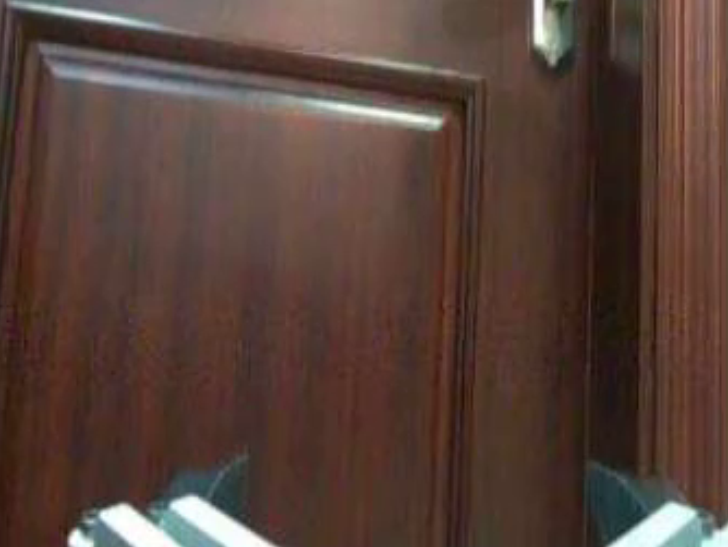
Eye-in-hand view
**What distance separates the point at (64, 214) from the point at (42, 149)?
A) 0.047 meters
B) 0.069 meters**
A

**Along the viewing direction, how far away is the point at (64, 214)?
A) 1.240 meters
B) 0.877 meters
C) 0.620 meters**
C

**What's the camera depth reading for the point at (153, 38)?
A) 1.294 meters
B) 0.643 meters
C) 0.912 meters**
B

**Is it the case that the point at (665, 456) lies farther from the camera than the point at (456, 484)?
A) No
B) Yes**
A

